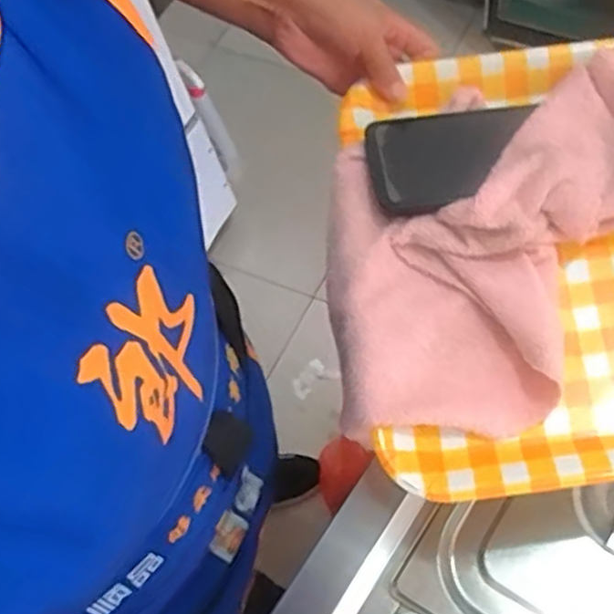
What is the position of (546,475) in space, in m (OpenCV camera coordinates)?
(0.148, 0.104, 0.402)

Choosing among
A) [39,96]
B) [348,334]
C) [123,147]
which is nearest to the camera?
[39,96]

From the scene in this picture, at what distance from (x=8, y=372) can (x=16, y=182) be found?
2.33 inches

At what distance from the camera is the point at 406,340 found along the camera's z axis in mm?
448

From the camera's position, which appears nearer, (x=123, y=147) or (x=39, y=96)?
(x=39, y=96)

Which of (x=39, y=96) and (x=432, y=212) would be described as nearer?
(x=39, y=96)

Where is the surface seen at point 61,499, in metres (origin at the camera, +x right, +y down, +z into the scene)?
(-0.081, 0.068, 0.254)

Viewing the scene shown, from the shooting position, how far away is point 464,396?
1.409 feet

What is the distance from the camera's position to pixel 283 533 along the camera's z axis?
1349 millimetres

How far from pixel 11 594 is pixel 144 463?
71mm

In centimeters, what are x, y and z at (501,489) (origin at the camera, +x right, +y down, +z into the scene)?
(11.9, 11.2, 40.3)

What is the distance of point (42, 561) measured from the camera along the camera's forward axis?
9.90 inches

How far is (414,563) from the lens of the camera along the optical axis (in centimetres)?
58.7

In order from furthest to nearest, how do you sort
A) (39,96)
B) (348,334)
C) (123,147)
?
(348,334) → (123,147) → (39,96)

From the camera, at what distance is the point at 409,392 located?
42.8 cm

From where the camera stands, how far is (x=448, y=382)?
0.435 meters

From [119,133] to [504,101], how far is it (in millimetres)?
327

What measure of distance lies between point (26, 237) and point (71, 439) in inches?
2.72

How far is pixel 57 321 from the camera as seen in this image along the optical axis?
9.94 inches

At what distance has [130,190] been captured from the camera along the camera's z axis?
10.95 inches

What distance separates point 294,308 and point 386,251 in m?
1.077

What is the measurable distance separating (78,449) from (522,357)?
282 millimetres

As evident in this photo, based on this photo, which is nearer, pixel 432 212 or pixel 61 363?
pixel 61 363
